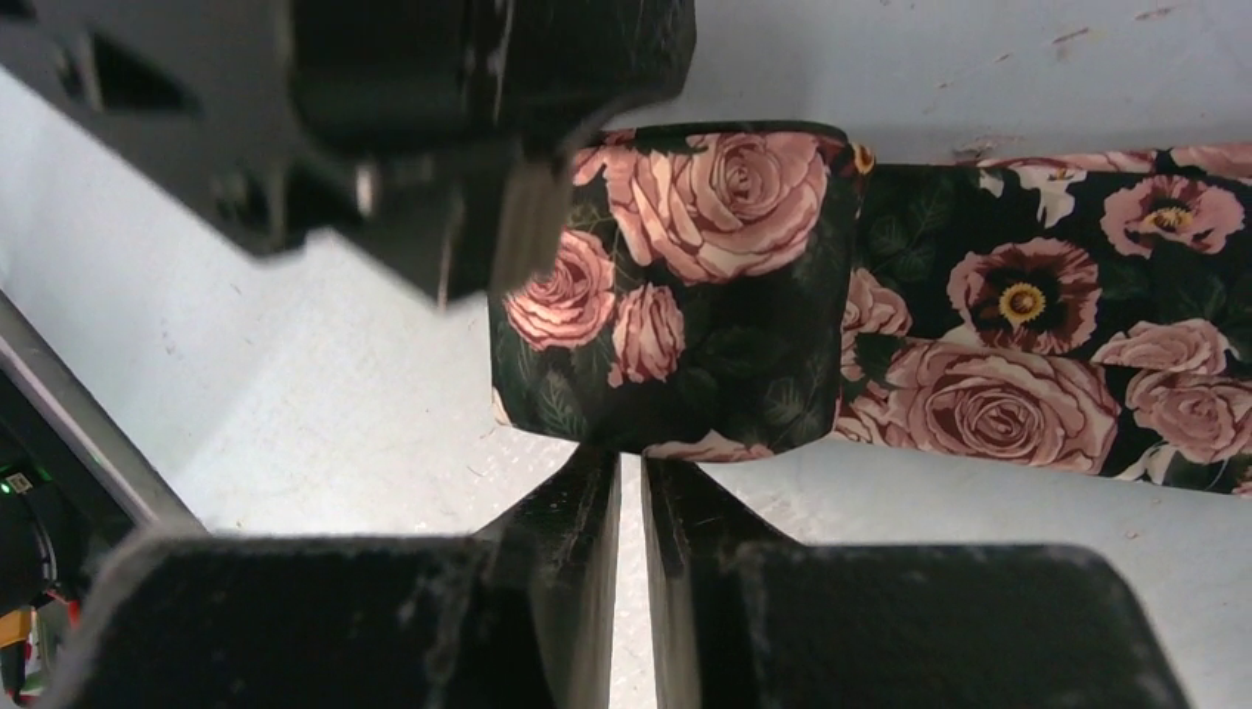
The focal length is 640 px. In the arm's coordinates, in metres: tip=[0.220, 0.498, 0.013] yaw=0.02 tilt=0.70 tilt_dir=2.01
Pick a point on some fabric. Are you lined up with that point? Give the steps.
Fabric: pixel (988, 310)
Going straight down, the gripper lands at: (632, 427)
Offset right in the picture ≈ 0.071 m
Offset up in the picture ≈ 0.034 m
Picture right, in the arm's axes = (cos(yaw), sin(yaw)) = (cos(0.02), sin(0.02)) = (1.000, 0.020)
Picture up, in the arm's axes = (-sin(yaw), cos(yaw)) = (-0.020, 1.000)
Move = offset right × picture right + offset up × picture up = 0.071 × (1.000, 0.020) + 0.034 × (-0.020, 1.000) = (0.070, 0.035) m
Target = tip + move = (0.220, 0.498) + (0.070, 0.035) = (0.290, 0.533) m
Distance to move = √(0.070² + 0.035²) = 0.078 m
Lined up (within 0.02 m)? 0.078 ≥ 0.02, so no
